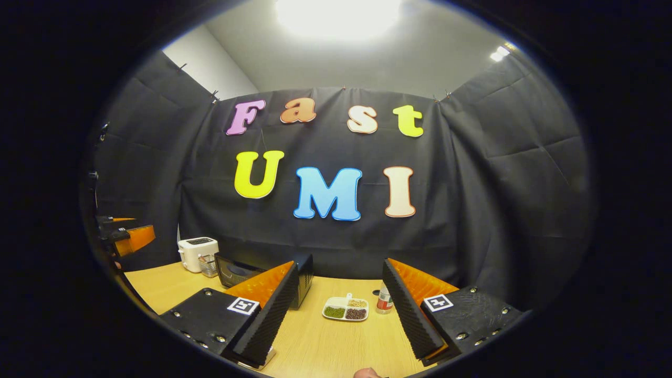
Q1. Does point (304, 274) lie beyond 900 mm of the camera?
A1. Nope.

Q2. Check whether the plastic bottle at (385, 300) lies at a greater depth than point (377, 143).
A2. Nope.

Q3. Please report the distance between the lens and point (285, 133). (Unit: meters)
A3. 0.903 m or so.

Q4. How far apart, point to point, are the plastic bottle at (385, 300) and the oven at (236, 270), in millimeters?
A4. Estimated: 495 mm.

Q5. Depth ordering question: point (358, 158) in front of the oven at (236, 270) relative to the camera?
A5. Nope.

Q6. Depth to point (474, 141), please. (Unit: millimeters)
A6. Around 617 mm.

